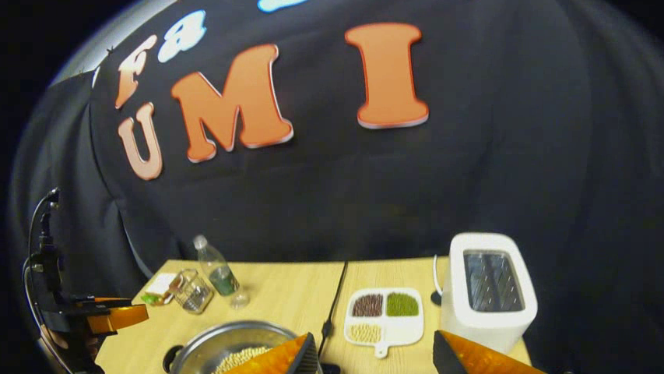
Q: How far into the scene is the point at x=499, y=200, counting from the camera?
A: 51.1 cm
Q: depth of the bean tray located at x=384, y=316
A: 37.1 cm
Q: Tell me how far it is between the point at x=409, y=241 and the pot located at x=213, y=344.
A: 55.2 cm
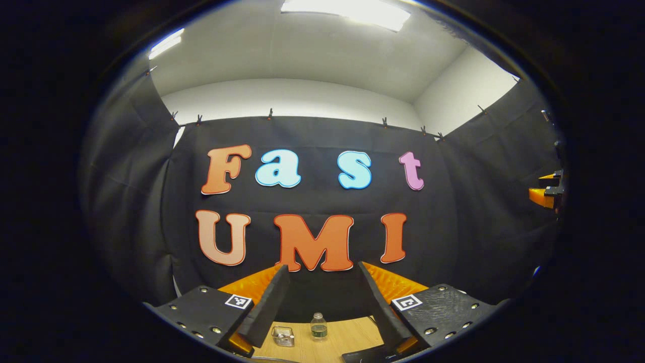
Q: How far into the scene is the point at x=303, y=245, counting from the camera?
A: 55.2 cm
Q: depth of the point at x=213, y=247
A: 48.9 cm
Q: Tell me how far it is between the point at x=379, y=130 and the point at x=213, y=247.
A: 94.3 cm
